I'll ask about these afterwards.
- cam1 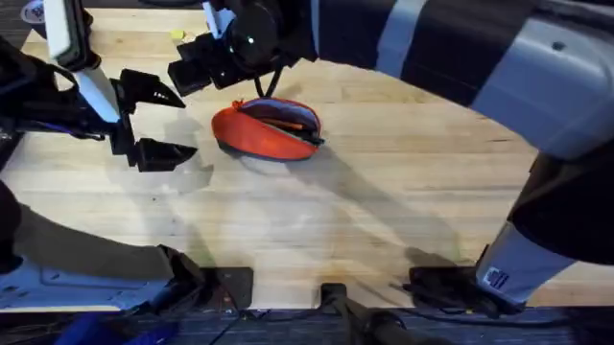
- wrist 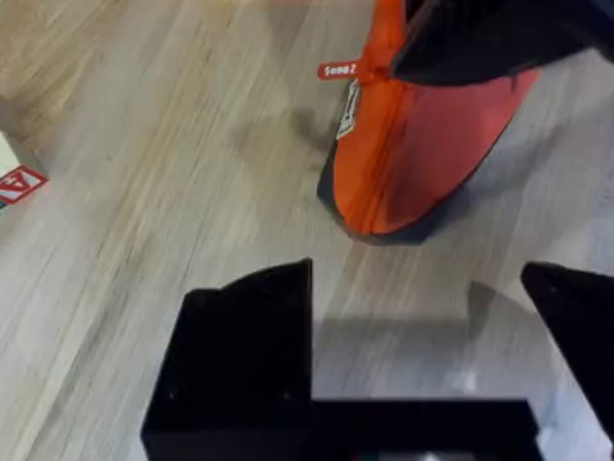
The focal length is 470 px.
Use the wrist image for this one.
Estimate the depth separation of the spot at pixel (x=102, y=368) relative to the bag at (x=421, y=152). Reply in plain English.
How much farther the spot at pixel (x=102, y=368) is than the bag at (x=421, y=152) from the camera: 4.7 centimetres.

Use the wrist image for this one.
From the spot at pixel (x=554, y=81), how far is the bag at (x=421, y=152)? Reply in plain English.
A string stretched from the spot at pixel (x=554, y=81) to the bag at (x=421, y=152) would measure 14.4 centimetres.

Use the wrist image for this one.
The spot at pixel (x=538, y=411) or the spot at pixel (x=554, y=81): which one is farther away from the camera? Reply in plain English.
As for the spot at pixel (x=538, y=411) and the spot at pixel (x=554, y=81), the farther away is the spot at pixel (x=554, y=81).

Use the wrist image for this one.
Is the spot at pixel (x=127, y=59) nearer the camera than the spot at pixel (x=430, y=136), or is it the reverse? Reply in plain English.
Of the spot at pixel (x=127, y=59) and the spot at pixel (x=430, y=136), the shallower in depth is the spot at pixel (x=430, y=136).

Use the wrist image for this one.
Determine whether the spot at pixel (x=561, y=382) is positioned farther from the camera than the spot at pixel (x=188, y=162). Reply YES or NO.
NO

